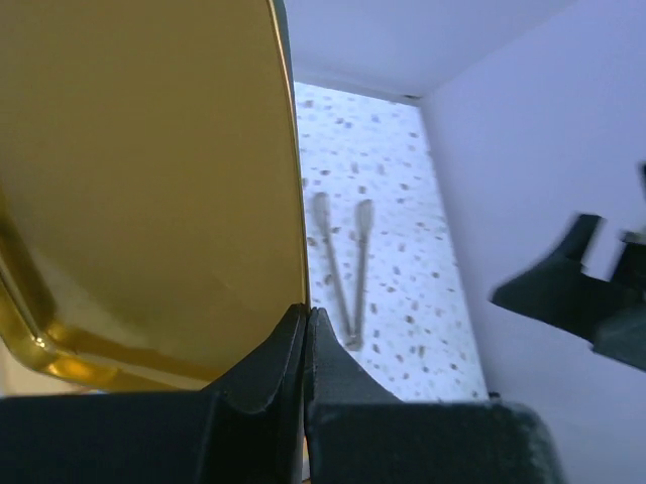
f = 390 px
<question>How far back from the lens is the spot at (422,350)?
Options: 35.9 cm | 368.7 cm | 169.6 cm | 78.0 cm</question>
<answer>78.0 cm</answer>
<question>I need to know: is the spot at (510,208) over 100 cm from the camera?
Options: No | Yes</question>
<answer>No</answer>
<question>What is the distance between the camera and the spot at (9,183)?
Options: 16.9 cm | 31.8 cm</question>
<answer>16.9 cm</answer>
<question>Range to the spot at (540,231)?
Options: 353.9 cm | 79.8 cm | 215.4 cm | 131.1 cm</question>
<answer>79.8 cm</answer>
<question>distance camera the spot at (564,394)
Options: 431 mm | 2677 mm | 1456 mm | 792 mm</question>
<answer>792 mm</answer>
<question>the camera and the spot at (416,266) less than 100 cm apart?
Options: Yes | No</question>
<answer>Yes</answer>
